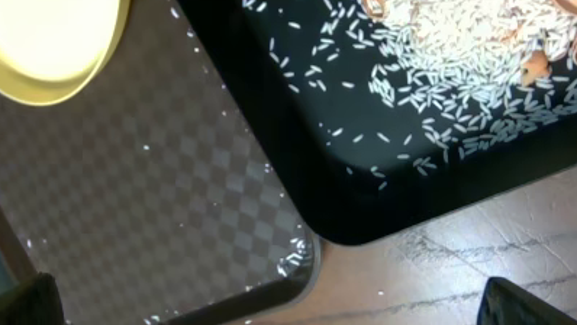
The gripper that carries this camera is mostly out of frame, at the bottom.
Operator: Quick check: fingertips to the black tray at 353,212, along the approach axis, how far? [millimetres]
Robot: 142
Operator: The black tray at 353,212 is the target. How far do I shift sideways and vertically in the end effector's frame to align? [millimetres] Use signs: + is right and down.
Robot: [+47, +66]
